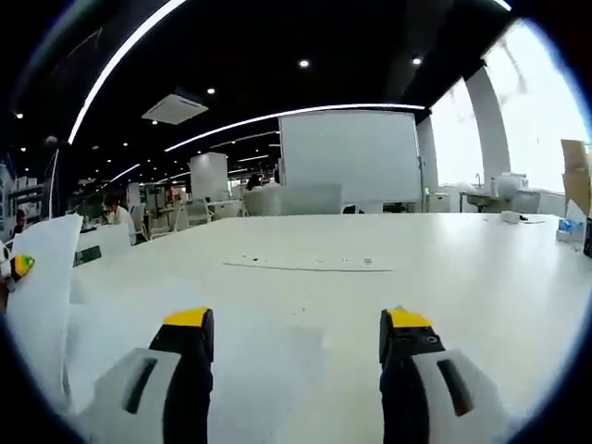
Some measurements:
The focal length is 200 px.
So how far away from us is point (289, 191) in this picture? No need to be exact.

About 104 cm from the camera.

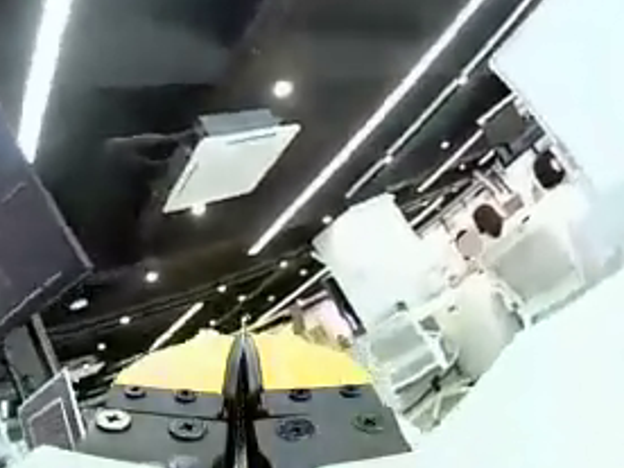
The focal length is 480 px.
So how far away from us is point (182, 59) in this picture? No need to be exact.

About 284 cm from the camera.

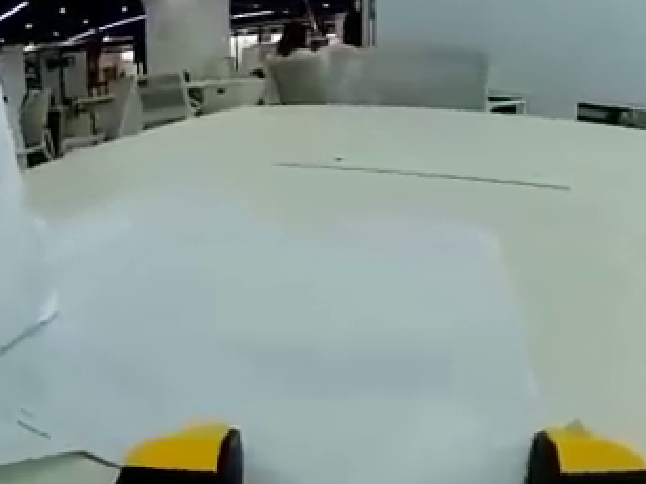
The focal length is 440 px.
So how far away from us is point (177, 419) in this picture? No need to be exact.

About 14 cm from the camera.

